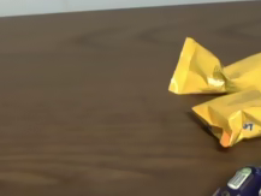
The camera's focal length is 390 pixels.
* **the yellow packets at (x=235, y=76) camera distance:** 38.7cm.
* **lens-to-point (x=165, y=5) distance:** 60.9cm.
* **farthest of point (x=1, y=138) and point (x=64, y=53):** Point (x=64, y=53).
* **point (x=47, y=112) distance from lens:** 39.2cm.
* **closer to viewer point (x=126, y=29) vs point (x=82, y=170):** Point (x=82, y=170).
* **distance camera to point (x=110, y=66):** 46.0cm.
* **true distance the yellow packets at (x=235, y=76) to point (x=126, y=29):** 19.8cm.
